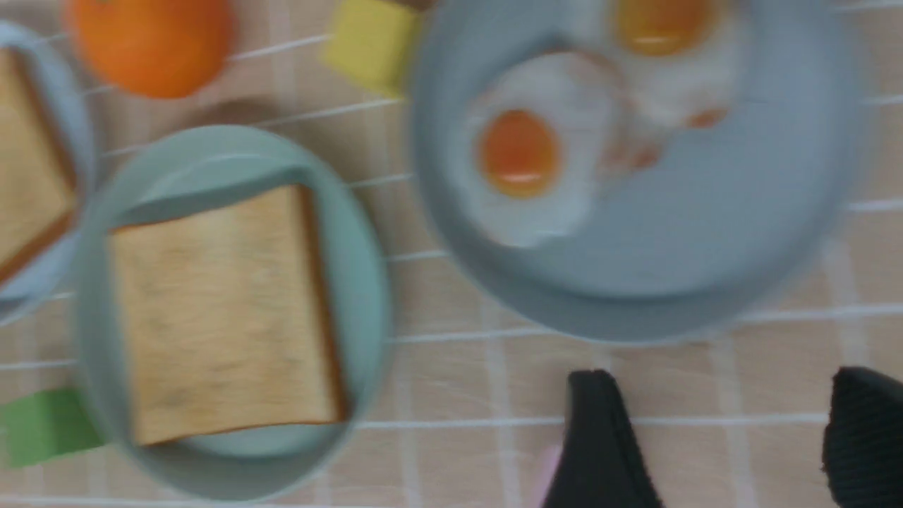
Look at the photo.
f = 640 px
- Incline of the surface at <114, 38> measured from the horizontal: 33°
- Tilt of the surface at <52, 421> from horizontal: 89°
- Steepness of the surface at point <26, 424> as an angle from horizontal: 3°
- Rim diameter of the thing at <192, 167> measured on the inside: 17.6 cm
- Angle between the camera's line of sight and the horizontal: 70°
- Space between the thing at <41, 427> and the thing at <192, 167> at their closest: 1.0 cm
